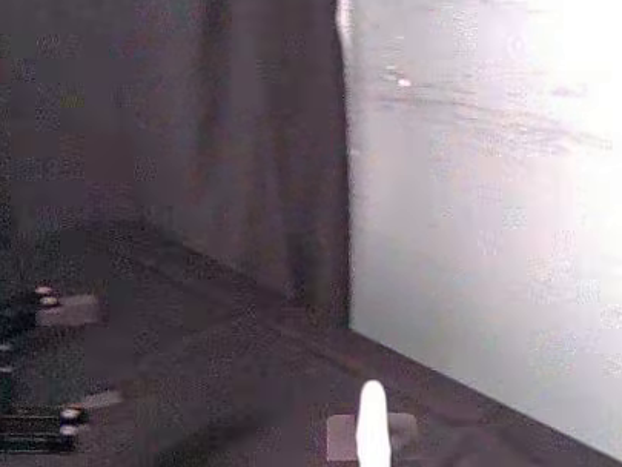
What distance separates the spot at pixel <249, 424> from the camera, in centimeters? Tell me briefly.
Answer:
The estimated depth of the spot at pixel <249, 424> from the camera is 47.0 cm.
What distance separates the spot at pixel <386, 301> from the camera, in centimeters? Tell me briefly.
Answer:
The estimated depth of the spot at pixel <386, 301> from the camera is 96.9 cm.
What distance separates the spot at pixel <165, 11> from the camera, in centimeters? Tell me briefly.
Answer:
The estimated depth of the spot at pixel <165, 11> from the camera is 77.0 cm.
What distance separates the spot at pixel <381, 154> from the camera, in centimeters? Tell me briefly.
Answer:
The estimated depth of the spot at pixel <381, 154> from the camera is 88.2 cm.
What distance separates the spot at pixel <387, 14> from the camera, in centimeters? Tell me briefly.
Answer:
The estimated depth of the spot at pixel <387, 14> from the camera is 80.1 cm.
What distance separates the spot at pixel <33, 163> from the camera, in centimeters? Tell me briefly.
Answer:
The estimated depth of the spot at pixel <33, 163> from the camera is 76.8 cm.
